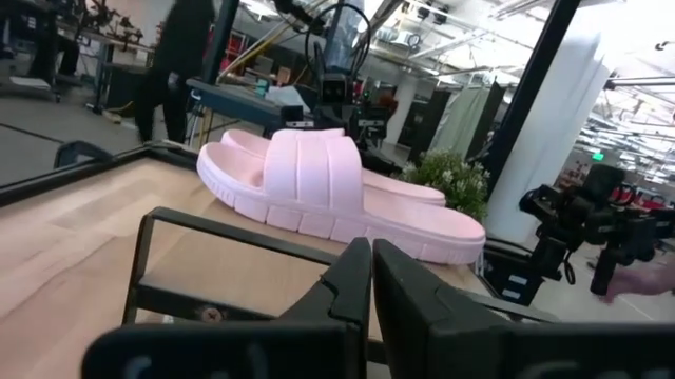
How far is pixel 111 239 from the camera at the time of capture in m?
0.353

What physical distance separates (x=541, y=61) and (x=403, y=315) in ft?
2.723

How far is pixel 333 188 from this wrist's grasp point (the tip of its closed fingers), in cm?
18.1

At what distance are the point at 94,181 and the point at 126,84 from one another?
9.697ft

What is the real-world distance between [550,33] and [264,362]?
887 millimetres

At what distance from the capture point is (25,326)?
24.3 cm

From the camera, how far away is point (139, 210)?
0.416 m

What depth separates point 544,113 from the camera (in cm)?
329.4

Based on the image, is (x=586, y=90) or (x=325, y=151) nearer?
(x=325, y=151)

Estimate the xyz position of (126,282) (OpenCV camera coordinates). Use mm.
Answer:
(-195, 82, 308)

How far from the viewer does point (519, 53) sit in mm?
3697

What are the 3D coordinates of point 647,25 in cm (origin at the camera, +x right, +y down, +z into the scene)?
(285.9, -155.8, 315.8)

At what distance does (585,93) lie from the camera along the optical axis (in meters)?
3.167

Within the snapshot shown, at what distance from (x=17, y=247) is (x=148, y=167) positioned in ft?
0.786

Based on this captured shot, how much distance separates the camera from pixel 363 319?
0.200ft

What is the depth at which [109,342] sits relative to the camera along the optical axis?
0.115ft

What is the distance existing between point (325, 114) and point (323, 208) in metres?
0.317

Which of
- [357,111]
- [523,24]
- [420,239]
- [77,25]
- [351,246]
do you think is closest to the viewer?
[351,246]

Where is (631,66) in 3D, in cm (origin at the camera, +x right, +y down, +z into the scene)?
(295.0, -127.8, 342.7)

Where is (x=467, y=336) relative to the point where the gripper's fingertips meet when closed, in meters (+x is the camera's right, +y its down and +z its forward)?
(0.006, 0.000, -0.065)

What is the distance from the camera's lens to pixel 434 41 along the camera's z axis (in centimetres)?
392.2

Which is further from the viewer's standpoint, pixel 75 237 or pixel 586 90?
pixel 586 90

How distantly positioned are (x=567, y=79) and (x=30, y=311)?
3.957 meters

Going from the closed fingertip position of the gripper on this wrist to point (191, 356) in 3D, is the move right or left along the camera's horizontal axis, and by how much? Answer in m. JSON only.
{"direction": "left", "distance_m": 0.026}

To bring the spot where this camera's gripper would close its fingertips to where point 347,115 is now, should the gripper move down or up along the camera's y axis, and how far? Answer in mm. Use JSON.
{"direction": "up", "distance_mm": 148}

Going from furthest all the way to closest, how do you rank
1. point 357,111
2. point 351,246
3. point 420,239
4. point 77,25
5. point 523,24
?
point 523,24 → point 77,25 → point 357,111 → point 420,239 → point 351,246

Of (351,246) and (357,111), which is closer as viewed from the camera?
(351,246)
